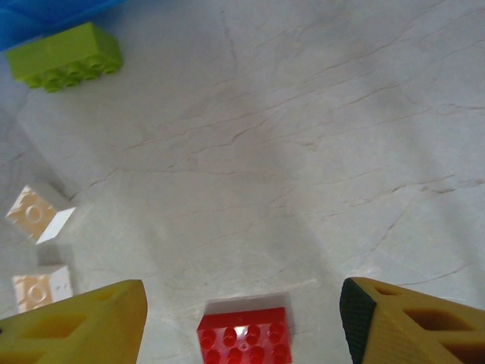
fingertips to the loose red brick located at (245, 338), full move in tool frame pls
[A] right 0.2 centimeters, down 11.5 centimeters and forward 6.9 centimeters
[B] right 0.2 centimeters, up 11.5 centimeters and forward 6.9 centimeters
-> [A] right 0.2 centimeters, down 11.5 centimeters and forward 6.9 centimeters
